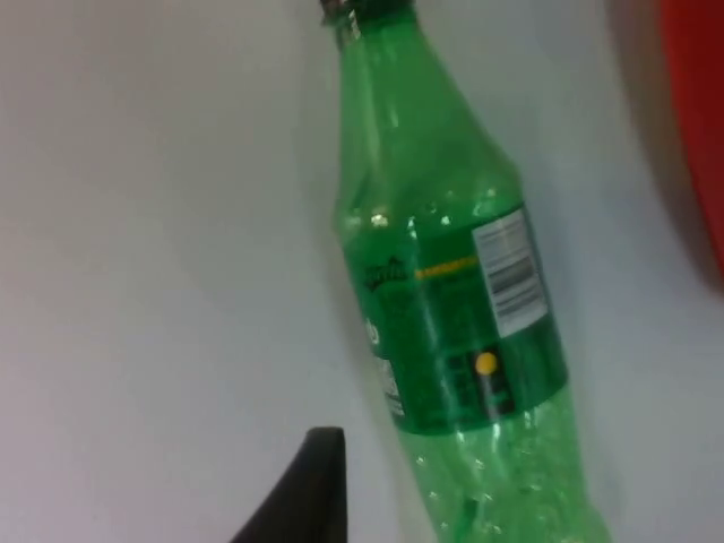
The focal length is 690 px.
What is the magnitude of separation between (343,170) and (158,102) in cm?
6.7

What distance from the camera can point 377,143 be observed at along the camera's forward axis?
21.7cm

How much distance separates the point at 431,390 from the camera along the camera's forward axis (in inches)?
8.16

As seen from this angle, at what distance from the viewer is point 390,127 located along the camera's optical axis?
0.707 feet

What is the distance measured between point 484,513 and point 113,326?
139 mm

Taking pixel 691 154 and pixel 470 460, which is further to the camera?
pixel 691 154

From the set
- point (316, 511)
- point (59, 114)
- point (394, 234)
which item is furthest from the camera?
point (59, 114)

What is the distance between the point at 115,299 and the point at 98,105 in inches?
2.58

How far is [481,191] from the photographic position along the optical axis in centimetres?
20.5

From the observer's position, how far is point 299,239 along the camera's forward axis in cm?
25.0

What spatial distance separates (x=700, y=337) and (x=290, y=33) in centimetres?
19.7

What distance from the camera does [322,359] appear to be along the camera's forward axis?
0.26 metres

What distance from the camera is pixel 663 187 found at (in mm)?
269

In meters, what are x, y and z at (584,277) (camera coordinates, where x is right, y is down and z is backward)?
(0.084, -0.002, -0.269)

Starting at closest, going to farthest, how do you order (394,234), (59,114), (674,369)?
(394,234) < (59,114) < (674,369)

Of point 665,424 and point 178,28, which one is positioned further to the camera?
point 665,424

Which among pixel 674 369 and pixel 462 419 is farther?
pixel 674 369

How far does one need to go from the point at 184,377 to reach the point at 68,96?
10.3 centimetres

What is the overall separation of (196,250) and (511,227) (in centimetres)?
11.0

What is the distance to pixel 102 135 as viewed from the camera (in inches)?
9.29

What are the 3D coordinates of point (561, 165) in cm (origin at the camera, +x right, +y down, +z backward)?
(7.4, -4.5, -26.3)

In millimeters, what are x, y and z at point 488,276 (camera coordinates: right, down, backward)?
(36, -2, -202)

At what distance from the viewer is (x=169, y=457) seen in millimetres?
251
